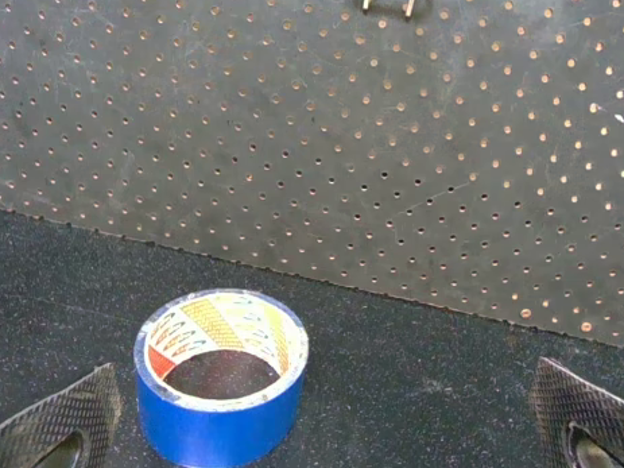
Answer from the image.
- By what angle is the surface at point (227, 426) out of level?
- About 89°.
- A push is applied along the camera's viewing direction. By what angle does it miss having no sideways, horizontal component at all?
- About 59°.
